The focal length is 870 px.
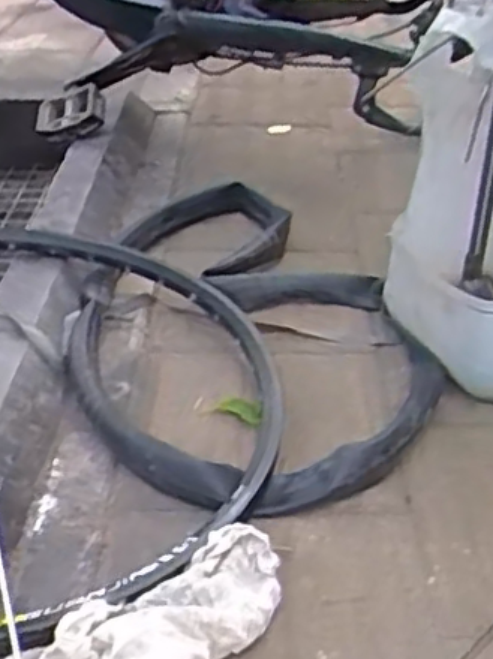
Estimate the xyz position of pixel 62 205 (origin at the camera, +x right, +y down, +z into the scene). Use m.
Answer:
(-0.231, -0.154, 1.114)

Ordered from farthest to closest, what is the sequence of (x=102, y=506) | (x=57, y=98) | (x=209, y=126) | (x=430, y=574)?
1. (x=209, y=126)
2. (x=57, y=98)
3. (x=102, y=506)
4. (x=430, y=574)

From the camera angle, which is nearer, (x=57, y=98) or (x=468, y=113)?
(x=468, y=113)

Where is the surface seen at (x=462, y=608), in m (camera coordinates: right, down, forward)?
(0.156, 0.202, 0.615)

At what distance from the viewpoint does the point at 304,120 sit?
1600 millimetres

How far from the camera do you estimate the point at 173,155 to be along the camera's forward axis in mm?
1429

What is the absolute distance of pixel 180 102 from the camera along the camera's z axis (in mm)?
1662

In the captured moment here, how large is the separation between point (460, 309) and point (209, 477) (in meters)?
0.272

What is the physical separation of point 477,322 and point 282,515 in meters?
0.248

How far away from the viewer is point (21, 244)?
3.306 feet

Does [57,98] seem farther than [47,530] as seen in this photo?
Yes

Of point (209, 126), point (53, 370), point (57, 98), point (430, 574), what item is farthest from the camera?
point (209, 126)

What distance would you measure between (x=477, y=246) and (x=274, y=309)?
23.1 centimetres

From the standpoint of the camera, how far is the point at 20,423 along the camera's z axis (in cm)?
76.6

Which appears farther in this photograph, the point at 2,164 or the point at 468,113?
the point at 2,164

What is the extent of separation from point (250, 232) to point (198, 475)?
19.30 inches

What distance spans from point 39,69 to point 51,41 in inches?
10.51

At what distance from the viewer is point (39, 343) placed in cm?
86.3

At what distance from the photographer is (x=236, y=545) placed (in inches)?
24.36

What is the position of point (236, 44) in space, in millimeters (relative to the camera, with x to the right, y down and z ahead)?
(-16, -438, 1378)

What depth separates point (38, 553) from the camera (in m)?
0.680

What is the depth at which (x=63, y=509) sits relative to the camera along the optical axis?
2.360ft

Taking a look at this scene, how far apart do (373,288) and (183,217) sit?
0.270 meters
